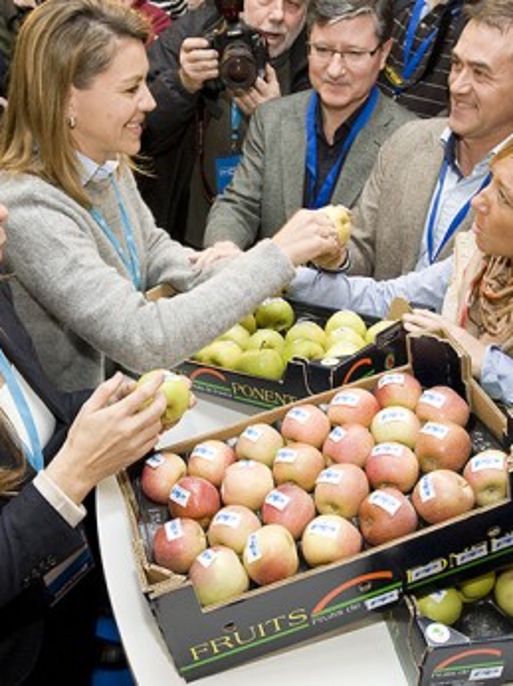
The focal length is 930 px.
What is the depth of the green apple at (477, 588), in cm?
171.3
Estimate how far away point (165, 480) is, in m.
1.783
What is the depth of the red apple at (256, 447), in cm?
184.2
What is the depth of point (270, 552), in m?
1.578
